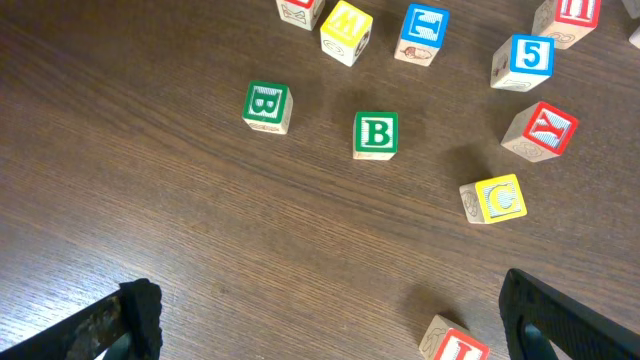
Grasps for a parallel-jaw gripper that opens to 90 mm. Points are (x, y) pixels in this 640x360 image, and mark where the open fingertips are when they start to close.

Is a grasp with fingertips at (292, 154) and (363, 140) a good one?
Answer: No

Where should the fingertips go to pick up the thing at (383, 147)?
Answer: [[340, 140], [406, 141]]

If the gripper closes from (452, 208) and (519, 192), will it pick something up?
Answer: Yes

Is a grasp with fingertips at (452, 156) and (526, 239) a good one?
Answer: Yes

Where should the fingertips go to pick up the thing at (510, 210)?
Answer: [[460, 168], [508, 234]]

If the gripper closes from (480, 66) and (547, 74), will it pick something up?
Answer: Yes

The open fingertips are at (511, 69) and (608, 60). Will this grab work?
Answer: No

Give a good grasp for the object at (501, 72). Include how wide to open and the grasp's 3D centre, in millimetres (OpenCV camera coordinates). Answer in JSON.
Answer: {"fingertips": [[467, 74], [562, 64]], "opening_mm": 75, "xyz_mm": [155, -88, 256]}

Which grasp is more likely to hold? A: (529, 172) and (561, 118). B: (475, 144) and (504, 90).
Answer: A

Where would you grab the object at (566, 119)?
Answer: [[494, 99], [560, 177]]

